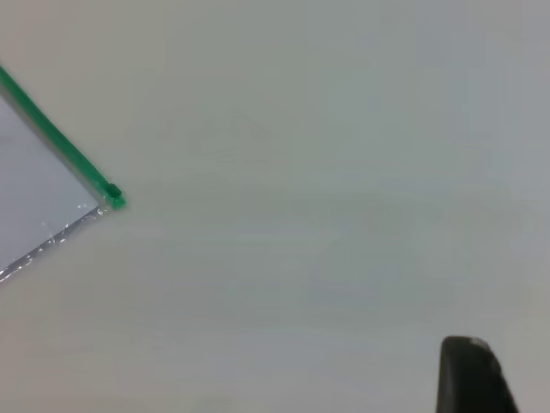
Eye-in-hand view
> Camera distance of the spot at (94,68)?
Maybe 62.2 cm.
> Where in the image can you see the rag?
This photo doesn't show any rag.
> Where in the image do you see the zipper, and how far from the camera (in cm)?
(30,109), 59.3 cm
